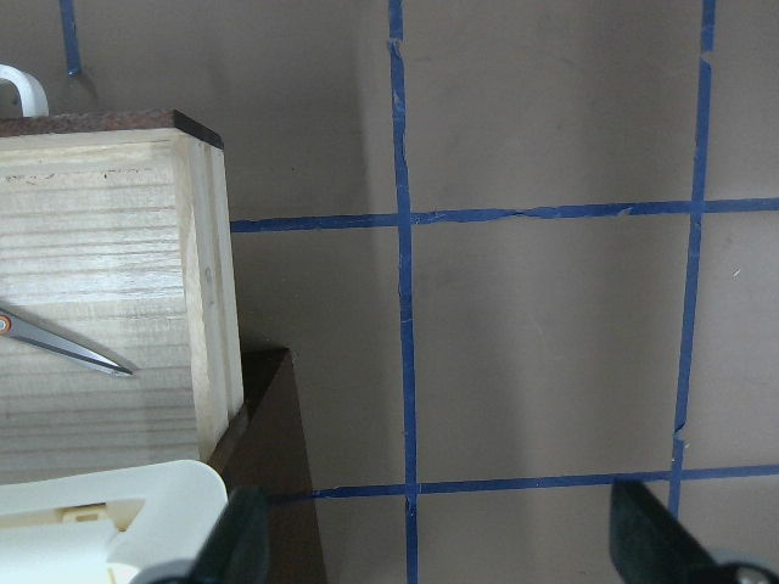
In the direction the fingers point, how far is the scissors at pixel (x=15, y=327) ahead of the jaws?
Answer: 0.182 m.
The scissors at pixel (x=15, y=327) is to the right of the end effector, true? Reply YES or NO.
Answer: NO.
